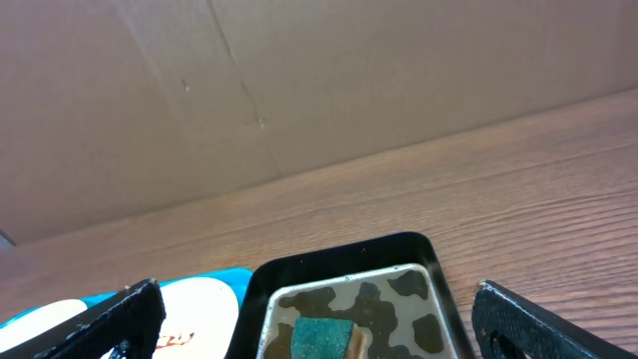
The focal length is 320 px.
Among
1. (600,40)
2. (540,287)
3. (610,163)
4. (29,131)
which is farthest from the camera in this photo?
(29,131)

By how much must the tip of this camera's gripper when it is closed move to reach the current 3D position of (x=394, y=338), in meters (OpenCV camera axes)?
(0.066, 0.100, 0.176)

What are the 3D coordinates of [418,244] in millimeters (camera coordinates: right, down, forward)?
(102, 66, 322)

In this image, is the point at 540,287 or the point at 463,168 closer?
the point at 540,287

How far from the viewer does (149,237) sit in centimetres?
60.9

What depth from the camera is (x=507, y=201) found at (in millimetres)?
383

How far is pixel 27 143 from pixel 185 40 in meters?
0.426

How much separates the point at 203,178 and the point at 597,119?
0.691 m

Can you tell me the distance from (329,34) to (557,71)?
1.257 ft

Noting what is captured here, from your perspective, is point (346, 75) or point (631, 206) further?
point (346, 75)

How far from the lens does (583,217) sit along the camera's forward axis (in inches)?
12.80

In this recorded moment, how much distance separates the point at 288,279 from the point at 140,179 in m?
0.490

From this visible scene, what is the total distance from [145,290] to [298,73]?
517mm

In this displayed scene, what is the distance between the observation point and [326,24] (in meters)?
0.518

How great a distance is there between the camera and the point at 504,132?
1.771 ft

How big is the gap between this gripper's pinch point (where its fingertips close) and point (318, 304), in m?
0.251

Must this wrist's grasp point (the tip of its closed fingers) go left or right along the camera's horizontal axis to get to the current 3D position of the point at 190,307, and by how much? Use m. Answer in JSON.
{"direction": "left", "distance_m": 0.146}

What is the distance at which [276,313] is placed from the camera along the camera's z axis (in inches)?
13.14

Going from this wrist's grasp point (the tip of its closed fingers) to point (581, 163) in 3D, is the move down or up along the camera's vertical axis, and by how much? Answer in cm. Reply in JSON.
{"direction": "up", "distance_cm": 5.4}

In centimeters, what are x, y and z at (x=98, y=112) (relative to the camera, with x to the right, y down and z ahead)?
(-41.8, -12.7, 61.6)

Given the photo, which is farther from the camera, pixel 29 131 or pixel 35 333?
pixel 29 131

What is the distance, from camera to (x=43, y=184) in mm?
712

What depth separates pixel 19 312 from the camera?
508mm

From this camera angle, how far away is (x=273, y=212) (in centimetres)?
54.3

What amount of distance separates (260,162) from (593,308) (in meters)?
0.533

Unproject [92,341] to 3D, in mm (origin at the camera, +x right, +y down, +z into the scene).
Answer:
(-47, 34, 67)

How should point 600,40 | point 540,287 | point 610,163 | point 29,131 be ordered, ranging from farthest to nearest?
point 29,131 → point 600,40 → point 610,163 → point 540,287
